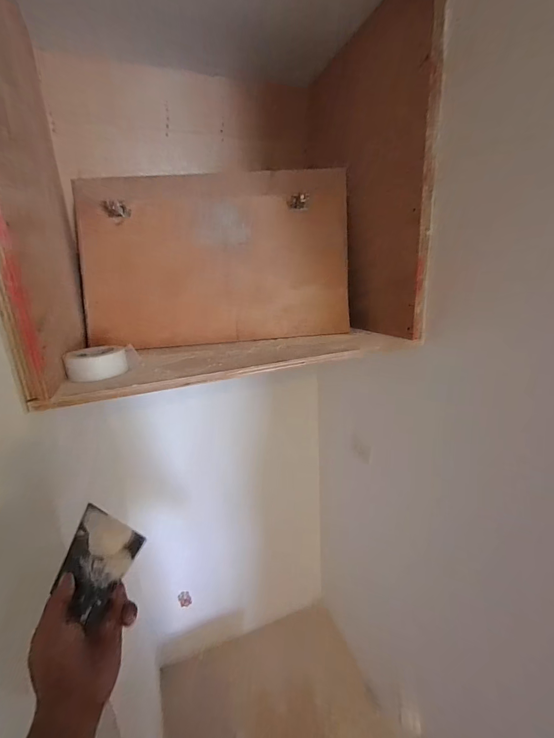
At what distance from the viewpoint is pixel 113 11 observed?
2.608ft

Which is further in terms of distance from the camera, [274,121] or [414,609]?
[414,609]

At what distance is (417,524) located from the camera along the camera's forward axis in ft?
4.64

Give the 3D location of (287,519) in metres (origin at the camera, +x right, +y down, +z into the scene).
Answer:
(0.057, 0.808, 1.731)

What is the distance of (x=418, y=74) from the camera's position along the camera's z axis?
689mm

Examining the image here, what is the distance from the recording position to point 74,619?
1.168 feet

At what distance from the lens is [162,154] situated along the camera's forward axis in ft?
3.29

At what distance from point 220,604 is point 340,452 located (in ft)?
3.03

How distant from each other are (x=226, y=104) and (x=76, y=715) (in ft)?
4.38

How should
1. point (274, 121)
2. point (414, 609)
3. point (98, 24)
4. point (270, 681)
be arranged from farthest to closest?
point (270, 681), point (414, 609), point (274, 121), point (98, 24)

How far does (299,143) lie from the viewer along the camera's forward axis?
3.549 feet

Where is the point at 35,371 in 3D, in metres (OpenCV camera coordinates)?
(-0.410, 0.003, 0.547)

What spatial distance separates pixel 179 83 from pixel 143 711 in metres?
2.19

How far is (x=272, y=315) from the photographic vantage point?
952 millimetres

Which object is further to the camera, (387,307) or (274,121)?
(274,121)

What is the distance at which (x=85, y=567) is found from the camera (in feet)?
1.28

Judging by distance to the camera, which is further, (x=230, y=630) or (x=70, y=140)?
(x=230, y=630)

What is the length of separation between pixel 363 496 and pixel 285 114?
1629 millimetres

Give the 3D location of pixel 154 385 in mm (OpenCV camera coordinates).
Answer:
(-230, 31, 605)

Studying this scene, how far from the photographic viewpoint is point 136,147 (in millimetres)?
973

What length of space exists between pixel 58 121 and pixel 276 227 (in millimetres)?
639

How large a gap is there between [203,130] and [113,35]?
0.28 meters

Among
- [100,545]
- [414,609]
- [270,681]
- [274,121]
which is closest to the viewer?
[100,545]
